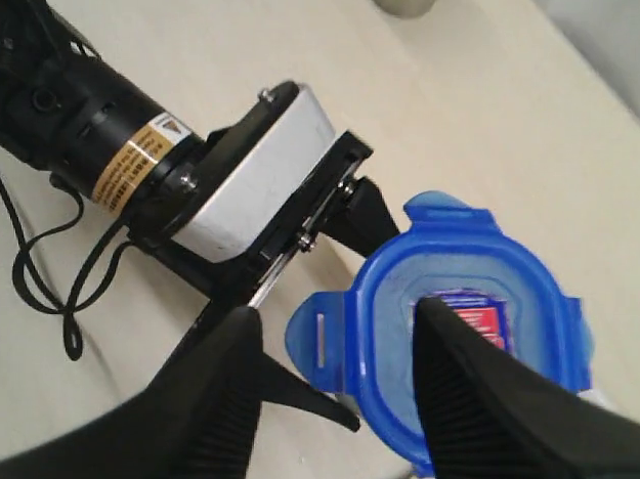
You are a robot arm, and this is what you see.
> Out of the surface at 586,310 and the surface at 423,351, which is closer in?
The surface at 423,351
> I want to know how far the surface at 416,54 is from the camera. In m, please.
0.426 m
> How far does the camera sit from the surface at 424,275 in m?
0.177 m
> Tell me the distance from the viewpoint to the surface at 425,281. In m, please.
0.177 m
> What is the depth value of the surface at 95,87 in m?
0.198 m
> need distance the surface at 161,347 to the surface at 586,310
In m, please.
0.307 m
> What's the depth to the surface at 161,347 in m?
0.326 m
